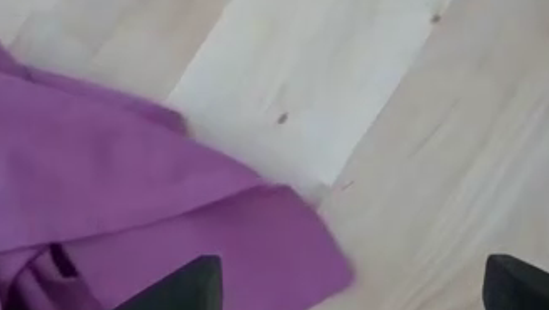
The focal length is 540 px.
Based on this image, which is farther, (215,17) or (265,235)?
(215,17)

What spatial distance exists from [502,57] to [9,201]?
0.230 metres

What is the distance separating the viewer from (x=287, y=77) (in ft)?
0.861

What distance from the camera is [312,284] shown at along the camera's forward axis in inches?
9.39

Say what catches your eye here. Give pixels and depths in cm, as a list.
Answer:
- cloth (19, 201): 24.6 cm

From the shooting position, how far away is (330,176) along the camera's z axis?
0.249 metres

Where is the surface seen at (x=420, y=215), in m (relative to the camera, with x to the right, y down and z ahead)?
(0.065, 0.027, 0.237)

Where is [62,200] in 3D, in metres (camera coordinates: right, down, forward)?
(-0.095, 0.021, 0.248)

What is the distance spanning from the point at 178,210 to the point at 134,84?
3.10 inches

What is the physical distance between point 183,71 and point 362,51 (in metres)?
0.089

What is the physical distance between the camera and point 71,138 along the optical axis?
245 mm

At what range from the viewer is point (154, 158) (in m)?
0.239

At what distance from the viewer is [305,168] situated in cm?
25.2

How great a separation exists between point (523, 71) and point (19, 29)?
0.257m

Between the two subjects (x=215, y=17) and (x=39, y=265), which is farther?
(x=215, y=17)

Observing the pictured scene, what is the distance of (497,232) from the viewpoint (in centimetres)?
22.8

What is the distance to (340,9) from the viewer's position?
263 millimetres
